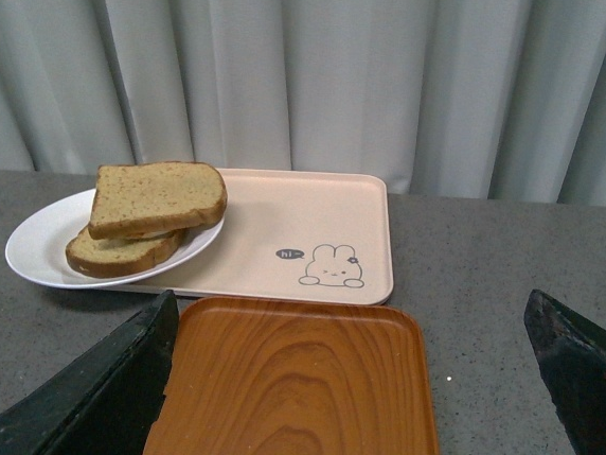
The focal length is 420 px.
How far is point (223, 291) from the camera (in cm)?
44.0
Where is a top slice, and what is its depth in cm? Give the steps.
Position in the image: (163, 195)
Endpoints: (94, 202), (226, 194)
Size in pixels = sqrt((226 - 94)^2 + (202 - 194)^2) = 132 px
Physical size ≈ 13.8 cm
Distance = focal length * physical size / size in pixels = 420 * 13.8 / 132 = 43.9 cm
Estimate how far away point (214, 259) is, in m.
0.486
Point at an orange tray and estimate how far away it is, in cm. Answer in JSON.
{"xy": [271, 375], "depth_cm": 35.2}
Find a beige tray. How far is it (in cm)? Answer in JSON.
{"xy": [304, 234], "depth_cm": 52.6}
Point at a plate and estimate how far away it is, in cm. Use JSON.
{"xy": [34, 250], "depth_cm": 45.3}
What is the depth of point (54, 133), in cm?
63.9
